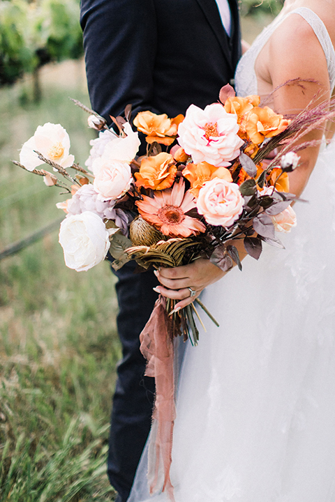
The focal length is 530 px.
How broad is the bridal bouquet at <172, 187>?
42.0 cm.
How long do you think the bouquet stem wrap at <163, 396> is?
39.0 cm.
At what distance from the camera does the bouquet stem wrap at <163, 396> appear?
101.7 cm.
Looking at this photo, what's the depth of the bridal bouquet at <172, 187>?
84.9 cm.
